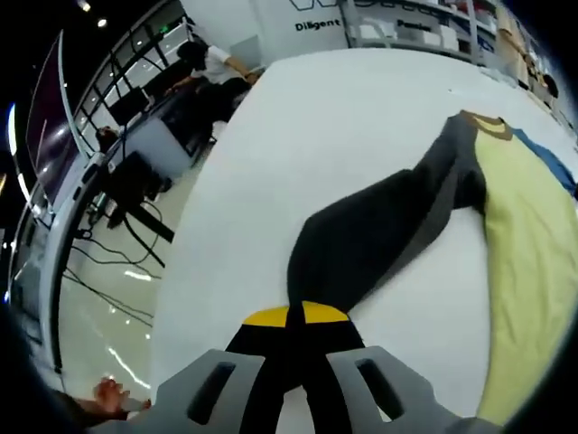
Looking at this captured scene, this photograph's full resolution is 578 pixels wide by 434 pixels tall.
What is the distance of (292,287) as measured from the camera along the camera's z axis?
122mm

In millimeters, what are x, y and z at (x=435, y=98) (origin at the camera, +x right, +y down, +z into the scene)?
(262, -217, 227)

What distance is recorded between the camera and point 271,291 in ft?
0.445

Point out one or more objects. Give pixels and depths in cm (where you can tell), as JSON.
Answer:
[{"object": "table", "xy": [316, 127], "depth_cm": 23.6}, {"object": "shirt", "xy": [528, 262]}, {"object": "dark sleeve", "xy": [379, 231], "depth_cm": 12.3}]

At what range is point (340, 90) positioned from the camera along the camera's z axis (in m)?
0.294

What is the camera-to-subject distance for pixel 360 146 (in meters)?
0.195

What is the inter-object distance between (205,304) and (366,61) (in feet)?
2.209

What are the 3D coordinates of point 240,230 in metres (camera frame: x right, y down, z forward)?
(-0.049, 0.013, 0.176)

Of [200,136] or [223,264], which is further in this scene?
[200,136]

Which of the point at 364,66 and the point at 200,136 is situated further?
the point at 200,136

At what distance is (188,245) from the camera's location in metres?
0.184

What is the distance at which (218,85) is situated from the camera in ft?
4.538

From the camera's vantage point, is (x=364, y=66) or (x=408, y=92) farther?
(x=364, y=66)

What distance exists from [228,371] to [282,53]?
2644 mm

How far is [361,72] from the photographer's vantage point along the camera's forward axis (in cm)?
34.4

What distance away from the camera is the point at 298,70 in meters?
0.460

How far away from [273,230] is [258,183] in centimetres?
6.3

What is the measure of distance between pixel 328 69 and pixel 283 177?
1.405ft
